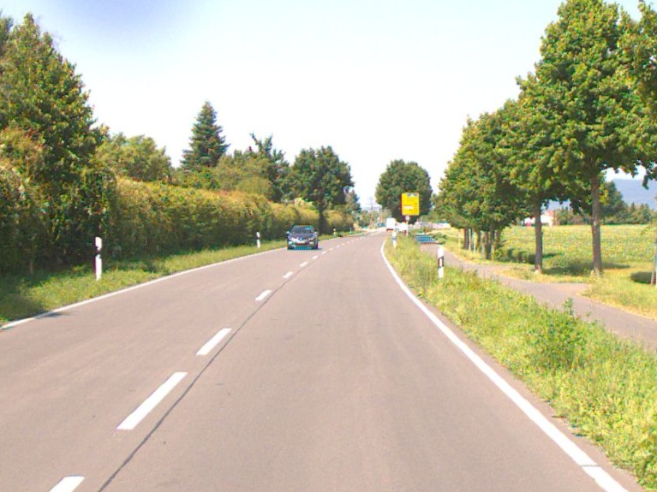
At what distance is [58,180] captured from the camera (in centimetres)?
3847

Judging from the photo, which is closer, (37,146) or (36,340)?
(36,340)

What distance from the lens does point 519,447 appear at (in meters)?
9.86

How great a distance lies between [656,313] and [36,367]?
21697mm

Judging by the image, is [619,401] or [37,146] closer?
[619,401]

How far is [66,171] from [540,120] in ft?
71.6

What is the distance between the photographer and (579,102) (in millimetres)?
53505

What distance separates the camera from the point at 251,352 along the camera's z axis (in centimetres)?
1701

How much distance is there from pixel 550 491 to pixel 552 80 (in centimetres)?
4806

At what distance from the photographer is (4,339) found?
1878 centimetres

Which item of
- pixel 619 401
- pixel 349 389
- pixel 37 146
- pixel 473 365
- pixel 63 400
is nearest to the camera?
pixel 619 401

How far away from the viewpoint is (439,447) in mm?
9795

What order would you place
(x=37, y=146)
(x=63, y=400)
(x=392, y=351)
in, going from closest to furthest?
(x=63, y=400) → (x=392, y=351) → (x=37, y=146)

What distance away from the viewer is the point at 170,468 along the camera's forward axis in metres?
8.81

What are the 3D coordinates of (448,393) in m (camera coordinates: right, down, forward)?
(1.13, 1.32, 12.97)

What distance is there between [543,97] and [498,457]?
46181mm

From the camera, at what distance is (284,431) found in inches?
411

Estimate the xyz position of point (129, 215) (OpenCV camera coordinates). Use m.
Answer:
(-6.62, -0.98, 46.23)

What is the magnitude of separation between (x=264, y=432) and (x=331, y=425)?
2.13 ft

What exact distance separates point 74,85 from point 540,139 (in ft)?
74.2

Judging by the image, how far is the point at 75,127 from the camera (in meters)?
38.1

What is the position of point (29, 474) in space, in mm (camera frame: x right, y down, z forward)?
(-1844, 1345, 8617)

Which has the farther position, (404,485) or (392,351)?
(392,351)
